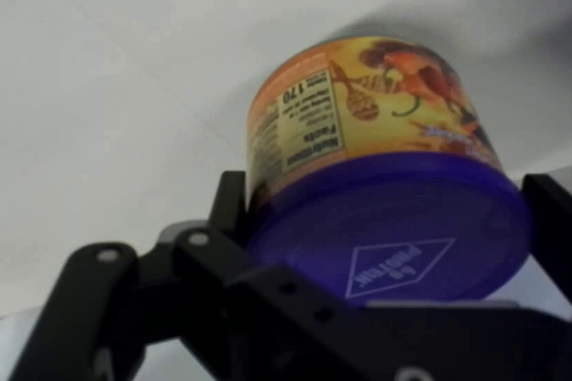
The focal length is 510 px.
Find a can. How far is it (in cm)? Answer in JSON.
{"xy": [389, 162], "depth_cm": 12.7}
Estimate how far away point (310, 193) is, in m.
0.130
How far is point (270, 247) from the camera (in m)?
0.140
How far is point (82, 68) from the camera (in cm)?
20.8
